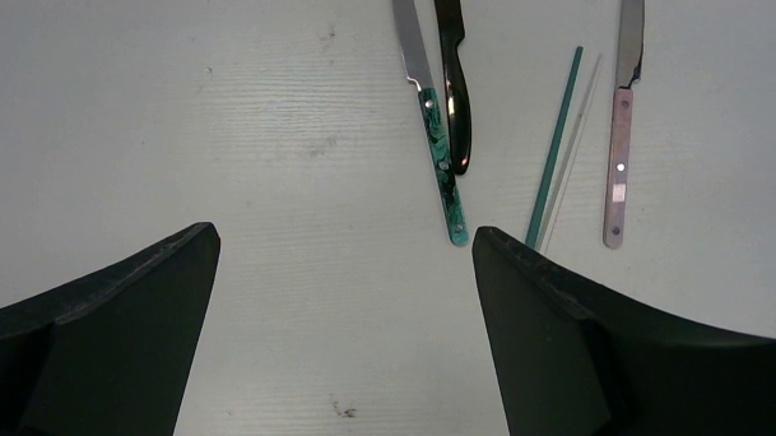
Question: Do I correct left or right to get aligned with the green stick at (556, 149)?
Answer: right

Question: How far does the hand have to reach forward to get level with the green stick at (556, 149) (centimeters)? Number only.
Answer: 16.4

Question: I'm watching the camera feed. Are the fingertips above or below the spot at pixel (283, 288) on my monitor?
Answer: above

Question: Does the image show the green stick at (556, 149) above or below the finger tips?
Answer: above

